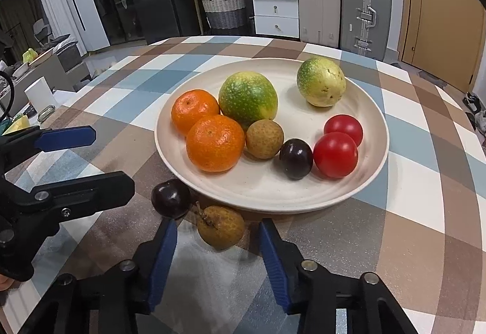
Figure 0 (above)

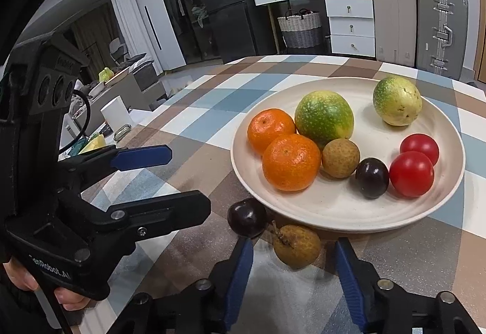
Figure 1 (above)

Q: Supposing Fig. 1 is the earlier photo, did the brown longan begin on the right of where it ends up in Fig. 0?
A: Yes.
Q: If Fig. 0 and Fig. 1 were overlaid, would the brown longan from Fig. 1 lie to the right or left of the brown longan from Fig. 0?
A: Right.
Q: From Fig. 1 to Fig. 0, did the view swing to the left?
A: No.
